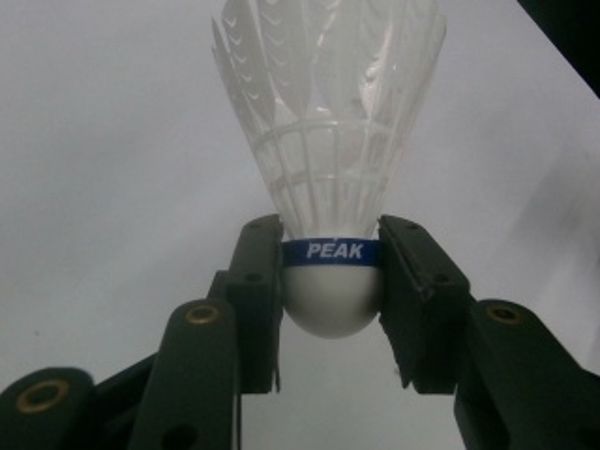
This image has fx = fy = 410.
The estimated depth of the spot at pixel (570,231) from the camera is 12.8 inches.
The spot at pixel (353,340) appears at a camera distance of 8.5 inches.
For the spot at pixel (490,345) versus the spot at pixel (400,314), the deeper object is the spot at pixel (400,314).
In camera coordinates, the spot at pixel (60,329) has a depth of 6.4 inches.
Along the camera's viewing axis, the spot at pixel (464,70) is 13.2 inches out.
